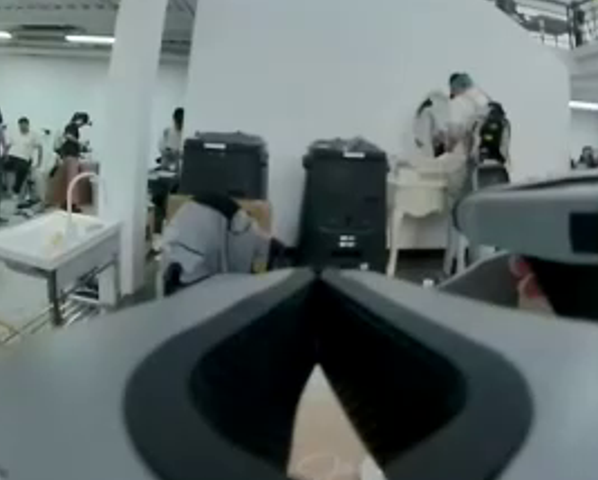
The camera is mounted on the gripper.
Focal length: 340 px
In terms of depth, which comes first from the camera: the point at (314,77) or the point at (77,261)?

the point at (77,261)

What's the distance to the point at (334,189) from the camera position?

approx. 2.21 meters

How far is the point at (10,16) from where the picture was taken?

approx. 3.26 meters

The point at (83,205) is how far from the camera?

approx. 4.47 meters

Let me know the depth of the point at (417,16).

approx. 2.56 meters

